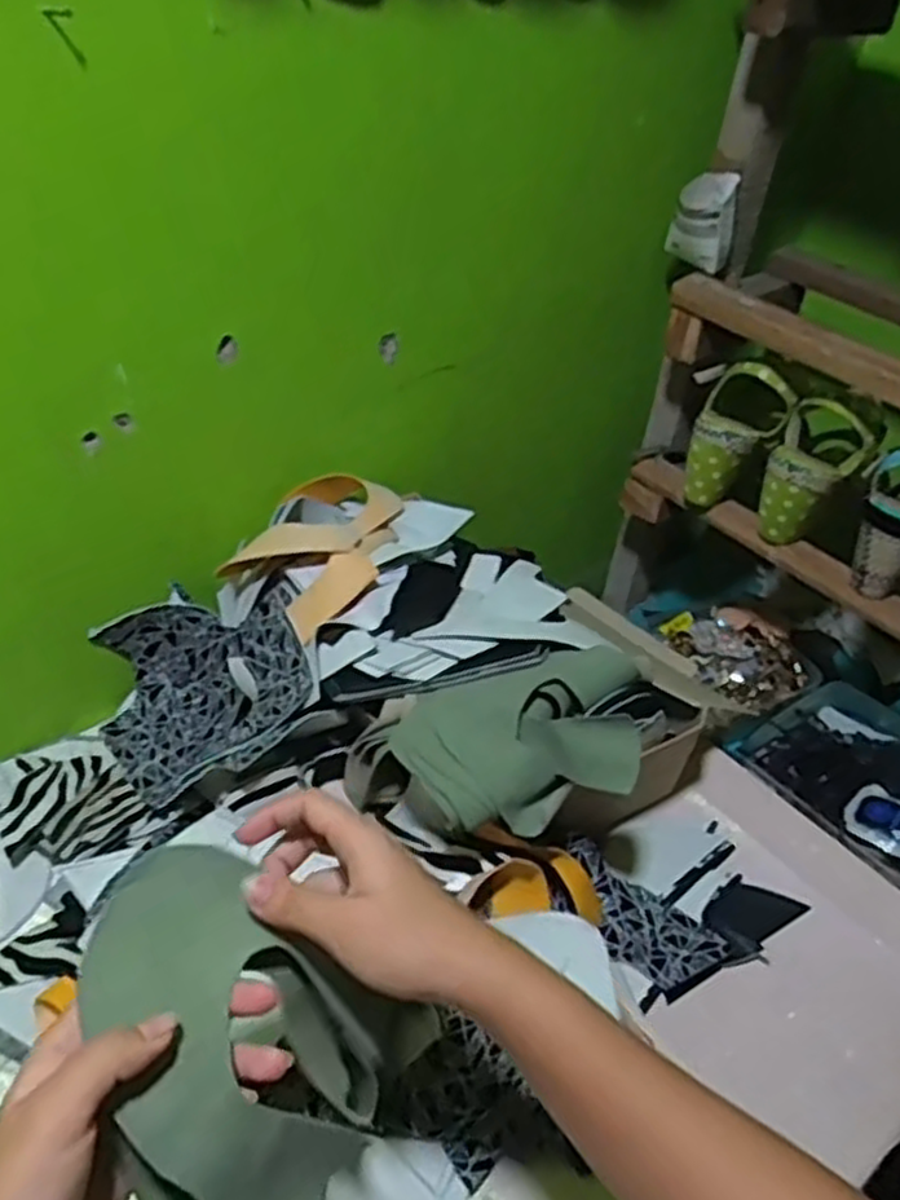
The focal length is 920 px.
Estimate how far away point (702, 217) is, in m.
0.854
